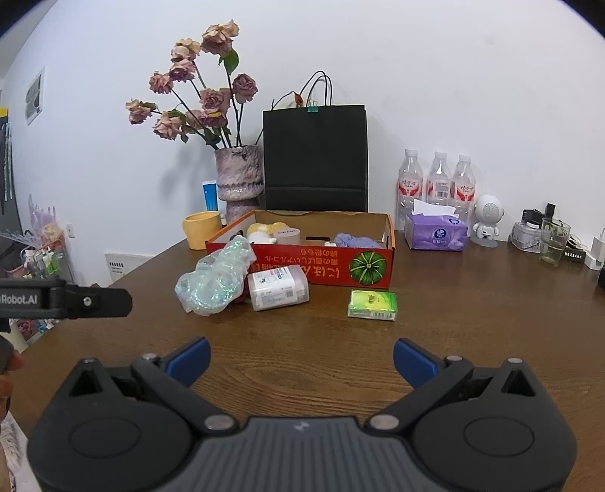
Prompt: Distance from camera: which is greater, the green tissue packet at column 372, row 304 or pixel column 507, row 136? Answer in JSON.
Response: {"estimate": "pixel column 507, row 136"}

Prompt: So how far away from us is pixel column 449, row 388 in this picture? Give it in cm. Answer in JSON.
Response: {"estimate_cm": 6.7}

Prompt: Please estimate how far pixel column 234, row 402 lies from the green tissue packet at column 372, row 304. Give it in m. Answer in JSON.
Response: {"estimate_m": 0.218}

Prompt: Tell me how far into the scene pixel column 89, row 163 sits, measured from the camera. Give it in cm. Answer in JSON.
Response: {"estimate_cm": 98.7}

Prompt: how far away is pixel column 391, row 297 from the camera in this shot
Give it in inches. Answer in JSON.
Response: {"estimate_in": 15.1}

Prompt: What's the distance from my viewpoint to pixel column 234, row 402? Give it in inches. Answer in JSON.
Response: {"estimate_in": 10.1}

